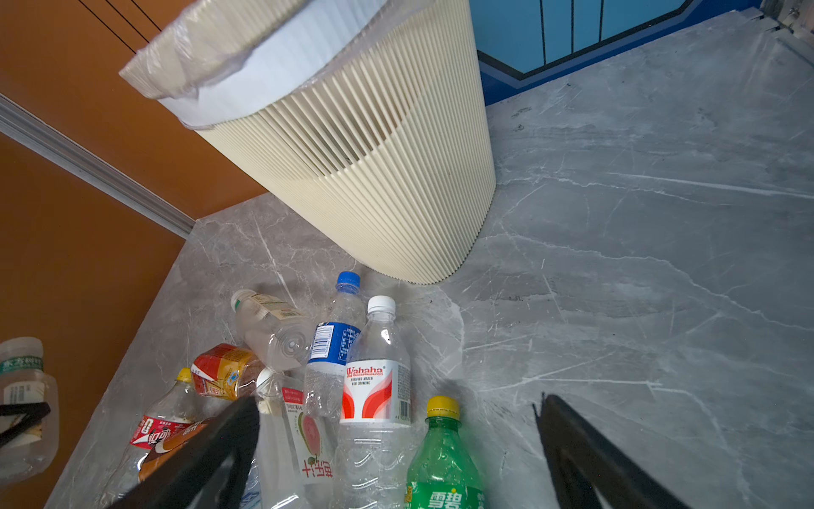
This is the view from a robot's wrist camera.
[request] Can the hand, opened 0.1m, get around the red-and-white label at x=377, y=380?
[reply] yes
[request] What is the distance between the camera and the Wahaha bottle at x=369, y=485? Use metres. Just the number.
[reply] 0.278
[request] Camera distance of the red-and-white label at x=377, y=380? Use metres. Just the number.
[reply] 0.262
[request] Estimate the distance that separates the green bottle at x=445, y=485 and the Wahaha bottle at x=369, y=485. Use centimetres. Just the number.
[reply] 10.7
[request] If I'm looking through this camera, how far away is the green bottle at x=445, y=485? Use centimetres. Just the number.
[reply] 20.9
